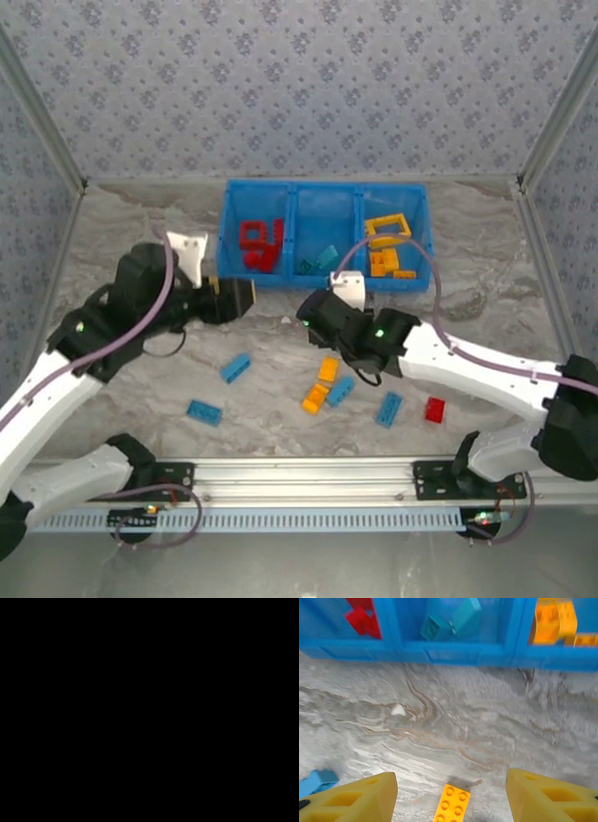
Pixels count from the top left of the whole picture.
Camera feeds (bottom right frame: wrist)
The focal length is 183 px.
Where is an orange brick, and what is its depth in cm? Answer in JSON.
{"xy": [452, 804], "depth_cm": 21.2}
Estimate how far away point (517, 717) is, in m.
0.253
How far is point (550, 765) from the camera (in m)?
0.231
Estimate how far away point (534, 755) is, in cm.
23.6
